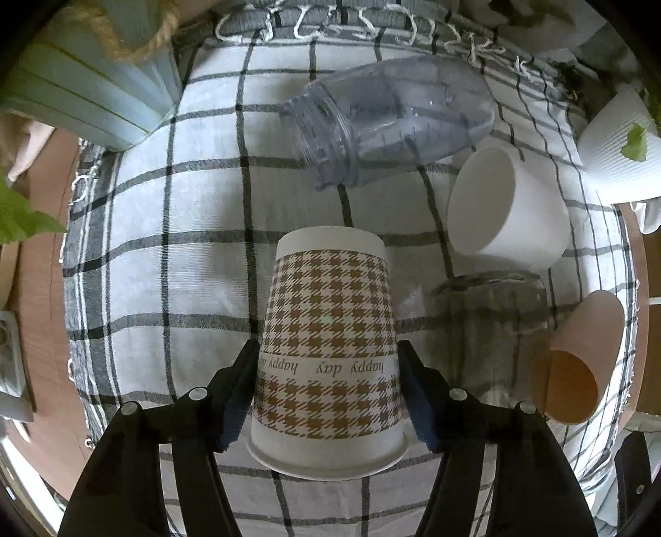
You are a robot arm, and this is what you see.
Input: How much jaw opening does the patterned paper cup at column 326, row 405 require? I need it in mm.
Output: 52 millimetres
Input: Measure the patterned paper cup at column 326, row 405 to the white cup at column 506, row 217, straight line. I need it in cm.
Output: 10.9 centimetres
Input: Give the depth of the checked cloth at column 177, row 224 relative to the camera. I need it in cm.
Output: 14.4 centimetres
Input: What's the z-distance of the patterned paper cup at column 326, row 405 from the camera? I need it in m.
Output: 0.075 metres
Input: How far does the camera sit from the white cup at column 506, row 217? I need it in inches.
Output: 3.7 inches
